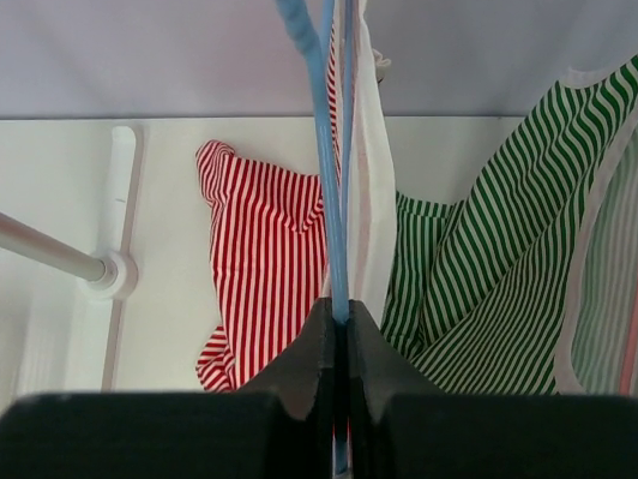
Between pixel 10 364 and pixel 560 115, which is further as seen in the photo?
pixel 10 364

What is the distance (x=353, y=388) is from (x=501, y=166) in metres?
0.399

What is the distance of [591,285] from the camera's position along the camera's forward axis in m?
0.274

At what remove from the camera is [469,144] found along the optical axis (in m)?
0.580

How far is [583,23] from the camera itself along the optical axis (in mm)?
427

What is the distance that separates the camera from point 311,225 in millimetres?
529

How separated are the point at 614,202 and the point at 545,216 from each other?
0.289 ft

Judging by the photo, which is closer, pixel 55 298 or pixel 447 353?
pixel 447 353

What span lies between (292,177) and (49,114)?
322 millimetres

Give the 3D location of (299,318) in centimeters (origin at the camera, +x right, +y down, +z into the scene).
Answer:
(-2.0, 8.4, 49.8)

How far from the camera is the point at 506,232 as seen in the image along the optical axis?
1.352 feet

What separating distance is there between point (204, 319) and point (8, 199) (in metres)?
0.287

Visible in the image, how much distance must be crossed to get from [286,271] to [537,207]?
26.2 centimetres

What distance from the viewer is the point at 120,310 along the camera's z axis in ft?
1.772

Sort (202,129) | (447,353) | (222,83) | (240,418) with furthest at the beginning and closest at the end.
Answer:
(202,129)
(222,83)
(447,353)
(240,418)

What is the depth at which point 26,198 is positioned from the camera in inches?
23.08

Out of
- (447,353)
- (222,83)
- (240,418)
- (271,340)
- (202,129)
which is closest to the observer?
(240,418)

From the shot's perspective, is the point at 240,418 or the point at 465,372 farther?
the point at 465,372

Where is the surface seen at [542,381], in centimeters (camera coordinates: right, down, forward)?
(13.0, 8.2, 26.3)

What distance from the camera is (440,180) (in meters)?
0.569

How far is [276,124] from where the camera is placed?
0.599m

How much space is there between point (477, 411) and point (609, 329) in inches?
9.76

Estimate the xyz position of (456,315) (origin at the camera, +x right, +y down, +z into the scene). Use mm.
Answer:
(131, 72, 441)
